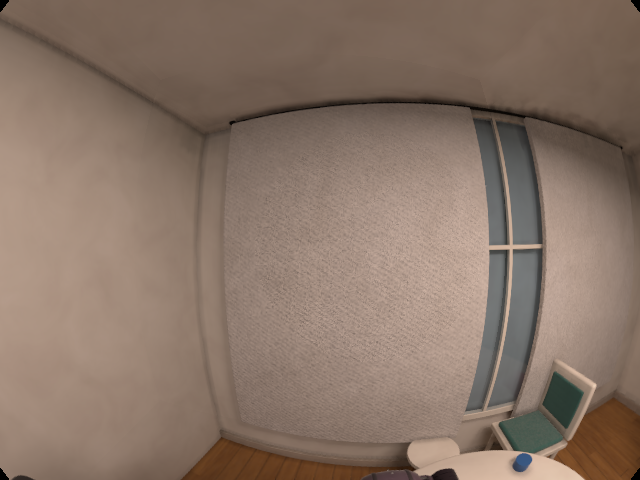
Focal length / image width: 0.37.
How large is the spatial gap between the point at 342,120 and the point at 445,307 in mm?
1228

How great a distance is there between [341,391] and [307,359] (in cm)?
30.1

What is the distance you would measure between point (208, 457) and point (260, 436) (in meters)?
0.527

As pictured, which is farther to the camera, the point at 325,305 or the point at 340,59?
the point at 325,305

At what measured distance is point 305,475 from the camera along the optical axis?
118.3 centimetres

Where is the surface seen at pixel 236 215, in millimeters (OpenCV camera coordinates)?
(-522, -153, 1411)

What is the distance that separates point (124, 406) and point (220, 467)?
1.019 meters

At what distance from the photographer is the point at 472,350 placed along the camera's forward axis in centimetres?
108.7

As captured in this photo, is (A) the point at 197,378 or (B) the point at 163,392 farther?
(A) the point at 197,378

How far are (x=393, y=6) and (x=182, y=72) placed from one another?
105.2 cm

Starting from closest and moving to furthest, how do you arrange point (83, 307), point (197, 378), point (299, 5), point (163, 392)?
point (299, 5), point (83, 307), point (163, 392), point (197, 378)

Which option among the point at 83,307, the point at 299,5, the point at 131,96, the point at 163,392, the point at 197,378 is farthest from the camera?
the point at 197,378

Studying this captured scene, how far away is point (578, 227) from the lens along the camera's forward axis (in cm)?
92.0

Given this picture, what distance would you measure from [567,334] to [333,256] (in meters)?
1.810

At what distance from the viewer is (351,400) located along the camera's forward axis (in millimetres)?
1226

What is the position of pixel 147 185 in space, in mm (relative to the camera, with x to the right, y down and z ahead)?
(-1035, -327, 1131)

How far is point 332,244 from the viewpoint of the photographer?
1.281m

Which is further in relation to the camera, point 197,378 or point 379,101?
point 197,378

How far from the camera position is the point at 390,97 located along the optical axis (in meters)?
1.227

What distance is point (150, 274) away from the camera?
3.815ft

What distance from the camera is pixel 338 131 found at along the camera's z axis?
1291 mm

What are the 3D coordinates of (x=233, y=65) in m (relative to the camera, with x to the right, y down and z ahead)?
(-0.436, -0.880, 0.910)

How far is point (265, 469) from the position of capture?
121.6 centimetres
